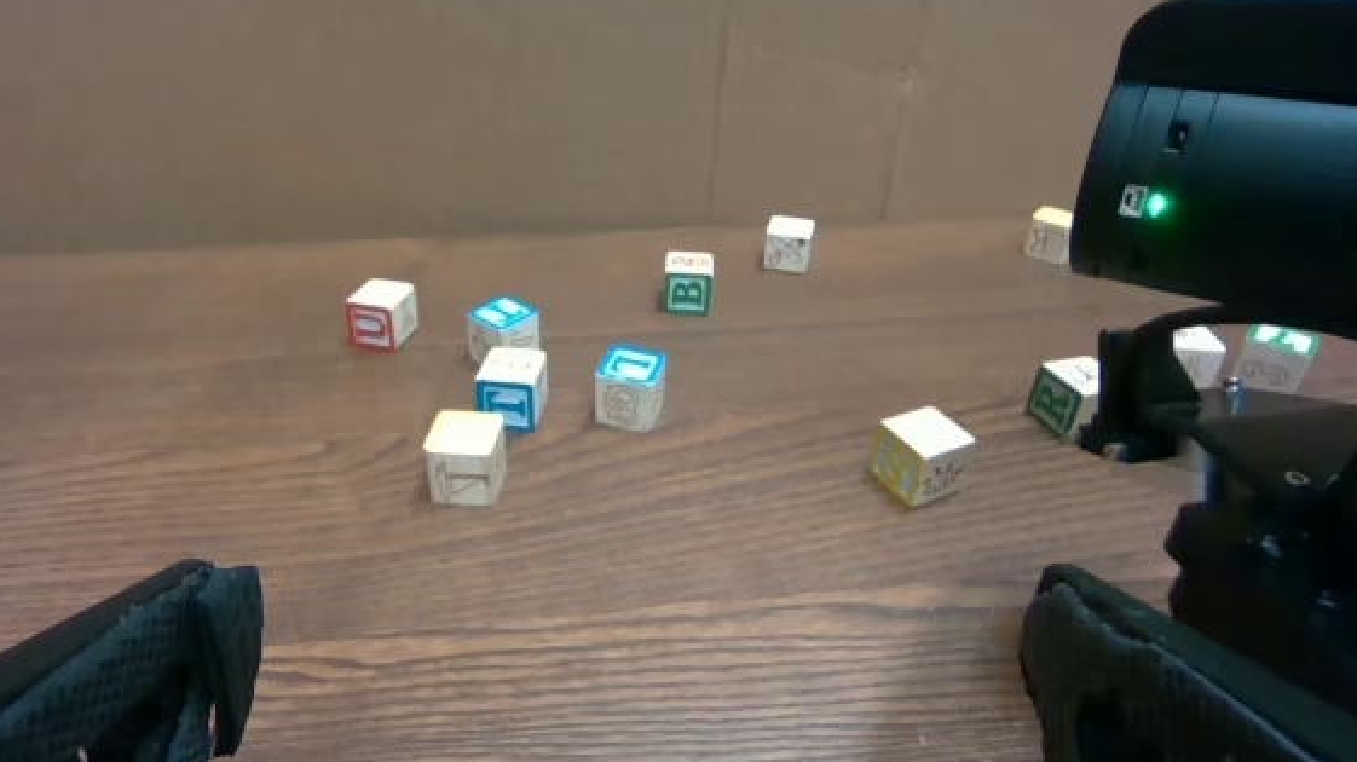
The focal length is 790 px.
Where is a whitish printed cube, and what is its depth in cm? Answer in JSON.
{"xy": [922, 458], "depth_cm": 33.8}
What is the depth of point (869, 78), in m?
0.603
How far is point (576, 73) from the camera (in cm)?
58.5
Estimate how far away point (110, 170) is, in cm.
60.6
